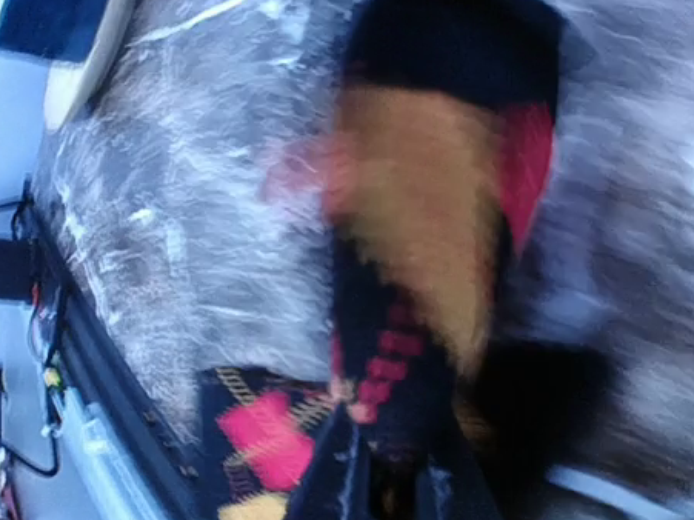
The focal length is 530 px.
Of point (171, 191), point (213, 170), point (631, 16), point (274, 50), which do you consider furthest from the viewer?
point (171, 191)

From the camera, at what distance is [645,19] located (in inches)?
3.97

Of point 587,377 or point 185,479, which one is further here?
point 185,479

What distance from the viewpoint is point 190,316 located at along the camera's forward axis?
0.772ft

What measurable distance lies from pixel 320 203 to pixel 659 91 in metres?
0.111

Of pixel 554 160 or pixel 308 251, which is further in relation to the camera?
pixel 308 251

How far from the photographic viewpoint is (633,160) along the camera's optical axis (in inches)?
4.07

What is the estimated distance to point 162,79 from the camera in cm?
28.8

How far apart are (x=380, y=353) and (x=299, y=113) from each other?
0.423ft

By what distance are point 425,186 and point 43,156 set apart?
574 mm

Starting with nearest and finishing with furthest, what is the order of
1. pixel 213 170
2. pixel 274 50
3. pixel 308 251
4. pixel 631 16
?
1. pixel 631 16
2. pixel 308 251
3. pixel 274 50
4. pixel 213 170

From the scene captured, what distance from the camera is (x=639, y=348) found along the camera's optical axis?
0.328 ft

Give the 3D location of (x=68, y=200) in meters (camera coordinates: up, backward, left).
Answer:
(0.049, -0.415, 0.243)

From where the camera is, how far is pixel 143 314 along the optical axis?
10.79 inches

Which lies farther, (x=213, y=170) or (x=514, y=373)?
(x=213, y=170)

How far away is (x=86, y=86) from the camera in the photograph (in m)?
0.352

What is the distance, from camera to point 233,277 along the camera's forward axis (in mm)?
211

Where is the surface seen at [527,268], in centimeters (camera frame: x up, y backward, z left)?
(-0.2, -12.1, -4.3)

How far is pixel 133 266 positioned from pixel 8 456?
21.57 inches

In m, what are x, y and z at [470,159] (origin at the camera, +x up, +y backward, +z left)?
(0.018, -0.092, -0.022)

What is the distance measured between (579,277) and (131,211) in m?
0.264

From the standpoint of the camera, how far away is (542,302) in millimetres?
118

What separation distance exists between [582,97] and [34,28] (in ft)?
1.332
